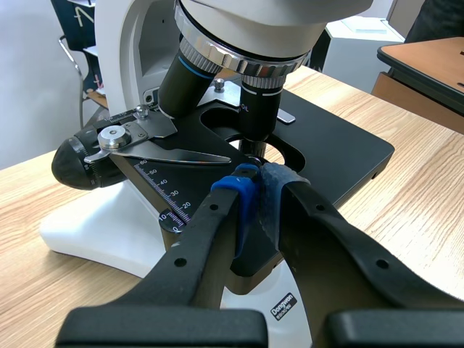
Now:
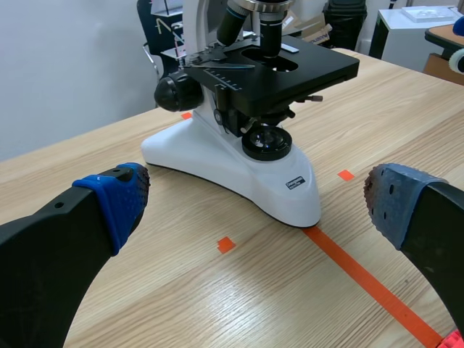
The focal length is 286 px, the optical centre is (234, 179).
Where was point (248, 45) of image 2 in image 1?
[211, 101]
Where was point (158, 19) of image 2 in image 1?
[78, 8]
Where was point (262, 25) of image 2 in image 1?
[246, 90]
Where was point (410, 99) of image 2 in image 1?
[382, 136]
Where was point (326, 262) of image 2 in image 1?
out of view
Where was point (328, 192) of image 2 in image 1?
hidden
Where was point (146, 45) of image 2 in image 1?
[64, 38]
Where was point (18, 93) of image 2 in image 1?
out of view
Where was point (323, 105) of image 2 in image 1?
hidden
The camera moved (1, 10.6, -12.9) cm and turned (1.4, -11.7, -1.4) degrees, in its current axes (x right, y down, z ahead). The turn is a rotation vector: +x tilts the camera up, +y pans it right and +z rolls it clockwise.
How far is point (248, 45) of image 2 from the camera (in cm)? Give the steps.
In image 1: (211, 101)
Lens distortion: small
With the camera's turn undone = (211, 101) rotated by (-1.4, 11.7, 1.4) degrees = (271, 108)
Parallax in y = 108 - 45 = 63 px
Pixels from centre = 108 - 179 = -71 px
Depth = (focal length × move down - pixels from centre × move ahead) / parallax = (286 × 10.6 - (-71) × (-12.9)) / 63 = (3031.6 - 915.9) / 63 = 2115.7 / 63 = 33.6 cm
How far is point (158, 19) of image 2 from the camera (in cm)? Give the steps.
In image 1: (78, 8)
Lens distortion: small
With the camera's turn undone = (78, 8) rotated by (-1.4, 11.7, 1.4) degrees = (152, 28)
Parallax in y = 28 - 19 = 9 px, too small to triangulate
Estimated depth ≈ 122.6 cm
